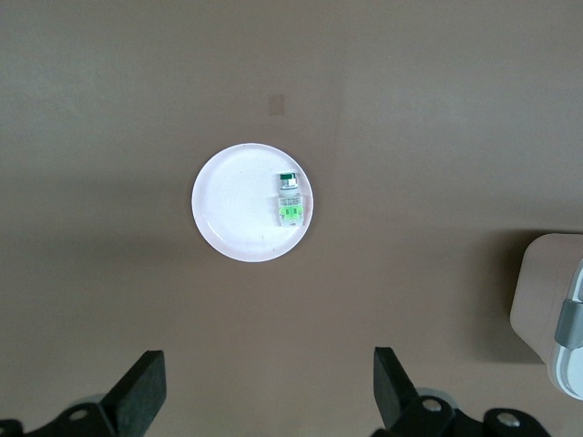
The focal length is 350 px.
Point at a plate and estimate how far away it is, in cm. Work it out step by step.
Pixel: (232, 209)
Edges: (191, 202), (313, 202)
Apparent span = 313 - 191 = 122 px
Actual span ≈ 18.8 cm
Distance = focal length · actual span / apparent span = 350 · 18.8 / 122 = 53.9 cm
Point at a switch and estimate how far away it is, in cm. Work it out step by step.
Pixel: (289, 198)
Edges: (291, 173), (291, 225)
Apparent span = 225 - 173 = 52 px
Actual span ≈ 8.3 cm
Distance = focal length · actual span / apparent span = 350 · 8.3 / 52 = 55.9 cm
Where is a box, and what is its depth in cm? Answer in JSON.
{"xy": [547, 300], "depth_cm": 51.0}
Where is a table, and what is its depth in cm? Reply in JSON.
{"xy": [264, 387], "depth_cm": 63.4}
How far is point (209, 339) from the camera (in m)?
0.607
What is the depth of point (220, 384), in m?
0.629
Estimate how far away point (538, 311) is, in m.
0.527
